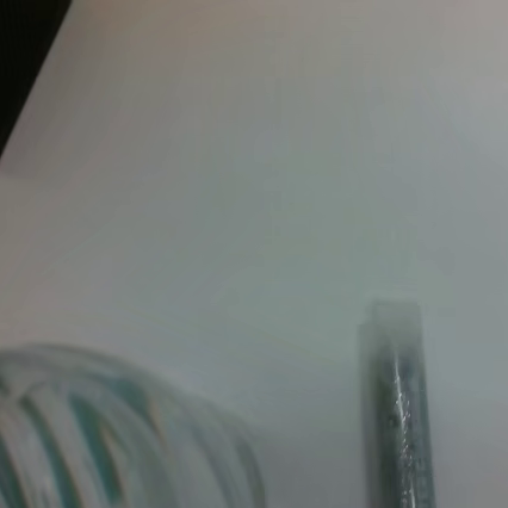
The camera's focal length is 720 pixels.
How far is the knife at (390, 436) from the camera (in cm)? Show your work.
Physical span: about 1.8 cm
Edge pixels: (364, 439), (429, 434)
Span in pixels = sqrt((429 - 364)^2 + (439 - 434)^2) = 65 px
Distance from the camera = focal length * physical span / span in pixels = 720 * 1.8 / 65 = 19.9 cm
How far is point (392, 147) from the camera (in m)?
0.228
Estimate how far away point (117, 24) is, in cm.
24.5
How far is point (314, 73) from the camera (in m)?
0.236
